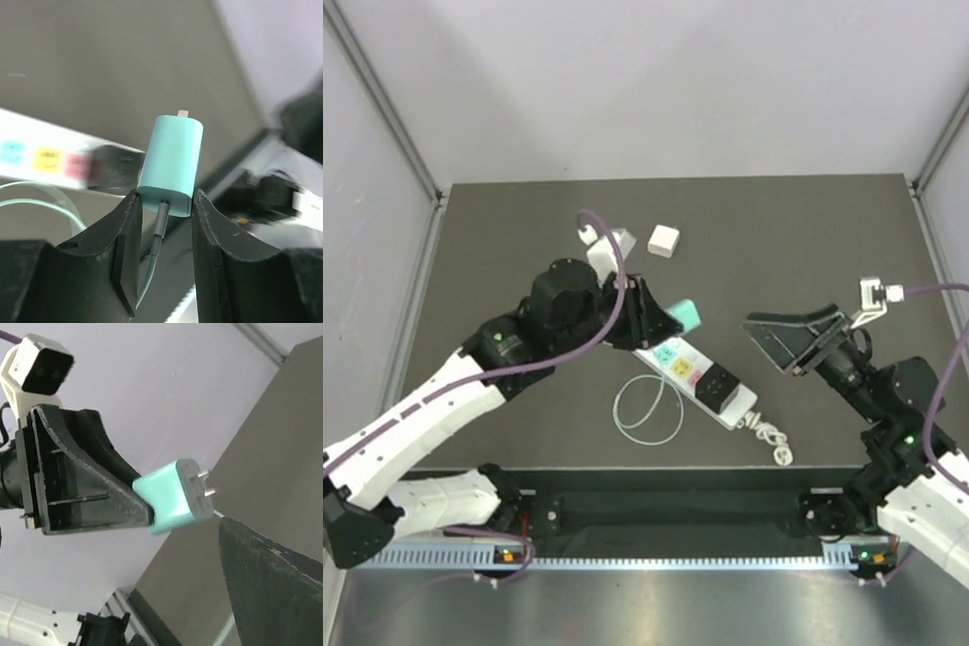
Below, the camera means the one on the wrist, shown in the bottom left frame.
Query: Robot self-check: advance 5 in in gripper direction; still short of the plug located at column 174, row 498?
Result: no
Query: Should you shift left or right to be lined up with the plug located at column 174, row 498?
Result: right
